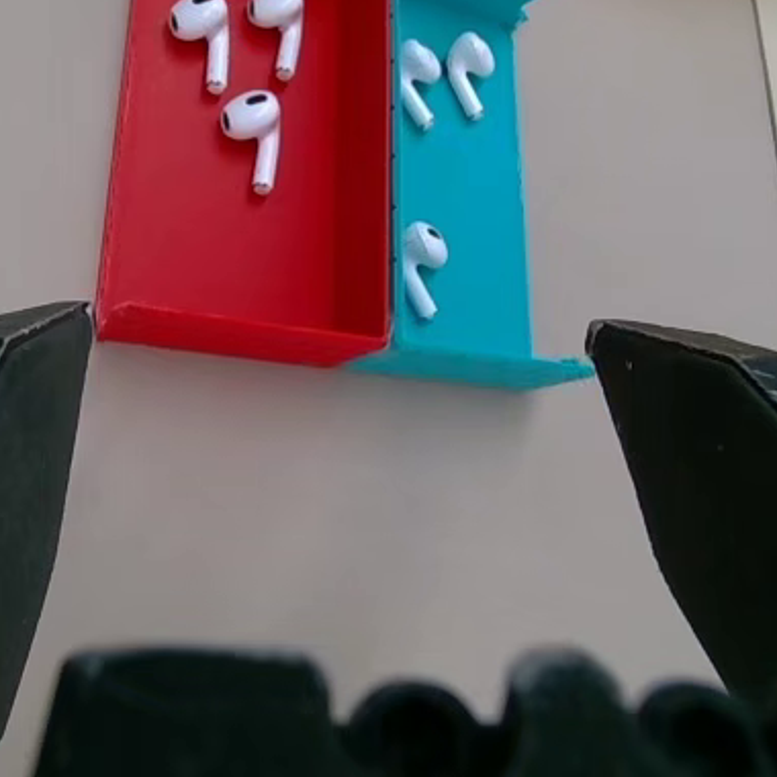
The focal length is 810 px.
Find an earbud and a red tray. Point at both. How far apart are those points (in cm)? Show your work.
Earbud: at (199, 17), depth ≈ 24.4 cm
Red tray: at (211, 266), depth ≈ 23.3 cm
Offset in the image plane ≈ 7.6 cm
Depth offset = 24.4 - 23.3 = 1.1 cm
Total distance = √(offset in the image plane² + depth offset²) = √(7.6² + 1.1²) = 7.7 cm
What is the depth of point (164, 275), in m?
0.227
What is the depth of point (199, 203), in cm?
23.8
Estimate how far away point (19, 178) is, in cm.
22.0
